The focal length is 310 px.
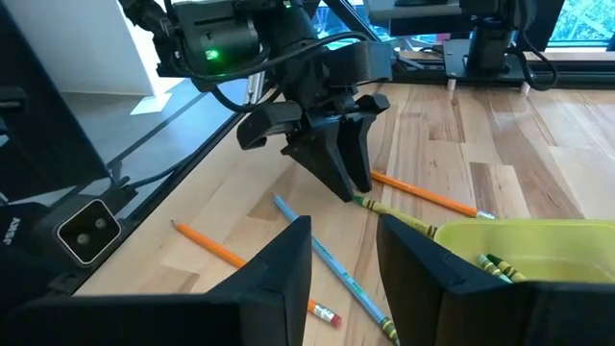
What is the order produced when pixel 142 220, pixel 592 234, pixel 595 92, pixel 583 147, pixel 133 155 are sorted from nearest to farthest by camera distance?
pixel 592 234
pixel 142 220
pixel 583 147
pixel 595 92
pixel 133 155

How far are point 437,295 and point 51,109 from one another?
190.6 cm

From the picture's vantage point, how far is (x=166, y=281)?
253 millimetres

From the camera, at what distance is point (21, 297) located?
249 mm

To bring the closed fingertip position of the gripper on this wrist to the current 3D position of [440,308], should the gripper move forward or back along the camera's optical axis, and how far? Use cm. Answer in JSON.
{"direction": "back", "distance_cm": 4.9}

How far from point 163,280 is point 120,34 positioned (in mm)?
2788

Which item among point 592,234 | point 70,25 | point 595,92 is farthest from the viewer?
point 70,25

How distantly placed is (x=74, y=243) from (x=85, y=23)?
2.926 m

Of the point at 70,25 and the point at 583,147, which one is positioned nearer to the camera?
the point at 583,147

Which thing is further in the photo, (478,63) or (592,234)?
(478,63)

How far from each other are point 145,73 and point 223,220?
274.3cm

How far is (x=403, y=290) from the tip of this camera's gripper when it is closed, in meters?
0.034

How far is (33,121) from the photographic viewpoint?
1.447m

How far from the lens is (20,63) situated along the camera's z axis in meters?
1.353

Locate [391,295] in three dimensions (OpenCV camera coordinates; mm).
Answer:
(22, 34, 89)

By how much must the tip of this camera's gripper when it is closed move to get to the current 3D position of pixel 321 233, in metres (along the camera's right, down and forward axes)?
(-0.003, 0.033, 0.173)

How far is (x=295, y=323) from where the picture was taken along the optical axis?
0.233 ft

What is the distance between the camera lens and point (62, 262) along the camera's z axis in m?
0.254

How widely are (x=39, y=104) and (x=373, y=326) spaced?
1835 mm

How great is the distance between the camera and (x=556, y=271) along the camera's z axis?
229 mm

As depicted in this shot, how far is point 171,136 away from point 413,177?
2025 mm

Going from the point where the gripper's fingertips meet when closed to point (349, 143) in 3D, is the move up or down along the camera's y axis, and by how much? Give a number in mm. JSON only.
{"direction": "up", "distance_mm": 52}

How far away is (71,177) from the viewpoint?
1620 mm

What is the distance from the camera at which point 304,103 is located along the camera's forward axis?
28.6 centimetres

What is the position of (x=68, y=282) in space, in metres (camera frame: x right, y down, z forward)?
(-0.202, 0.088, 0.257)

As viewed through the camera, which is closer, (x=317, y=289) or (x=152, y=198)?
(x=317, y=289)

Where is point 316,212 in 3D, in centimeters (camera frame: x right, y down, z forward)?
(0.4, 3.5, 30.3)
